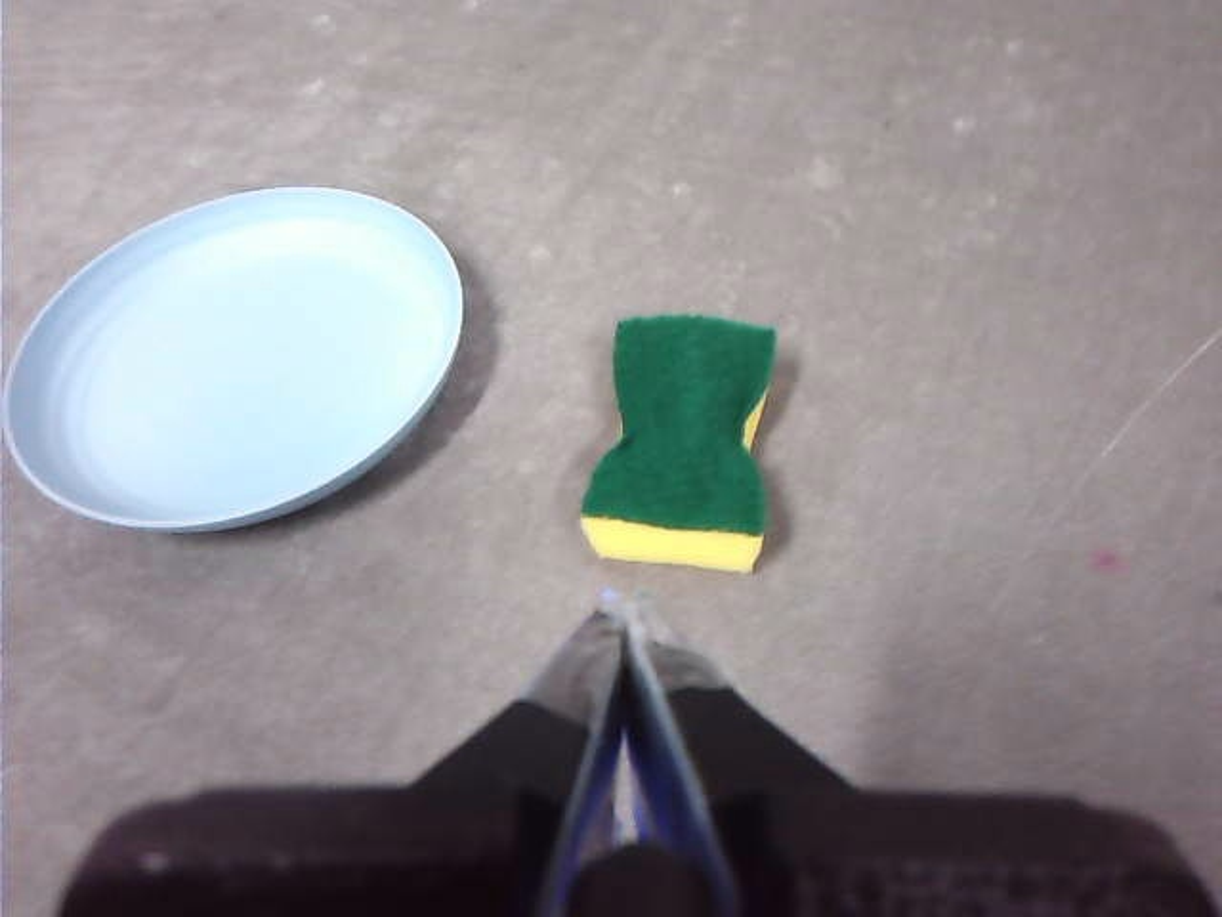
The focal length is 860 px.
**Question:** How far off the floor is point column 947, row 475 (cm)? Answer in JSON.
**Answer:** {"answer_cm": 0.0}

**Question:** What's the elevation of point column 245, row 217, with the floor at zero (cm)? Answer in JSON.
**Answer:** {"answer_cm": 2.1}

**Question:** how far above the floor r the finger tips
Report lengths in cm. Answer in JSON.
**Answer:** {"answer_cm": 17.5}

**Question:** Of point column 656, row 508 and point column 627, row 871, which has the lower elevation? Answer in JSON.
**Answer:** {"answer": "point column 656, row 508"}

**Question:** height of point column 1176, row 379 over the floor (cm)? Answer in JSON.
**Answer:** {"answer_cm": 0.0}

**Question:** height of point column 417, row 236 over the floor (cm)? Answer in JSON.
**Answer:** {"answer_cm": 2.3}

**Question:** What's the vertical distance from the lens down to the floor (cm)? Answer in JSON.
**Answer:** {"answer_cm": 29.9}

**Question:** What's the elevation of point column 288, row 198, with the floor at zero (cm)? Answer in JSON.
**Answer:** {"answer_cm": 2.5}

